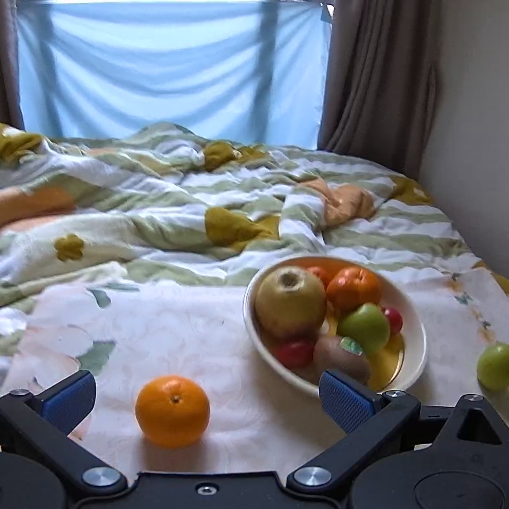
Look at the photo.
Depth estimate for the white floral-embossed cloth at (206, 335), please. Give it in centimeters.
35.7 cm

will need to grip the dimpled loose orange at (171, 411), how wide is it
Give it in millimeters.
57 mm

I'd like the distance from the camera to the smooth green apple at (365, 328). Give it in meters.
0.306 m

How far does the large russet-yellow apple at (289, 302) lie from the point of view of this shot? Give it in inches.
12.5 in

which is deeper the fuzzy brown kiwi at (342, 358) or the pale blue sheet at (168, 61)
the pale blue sheet

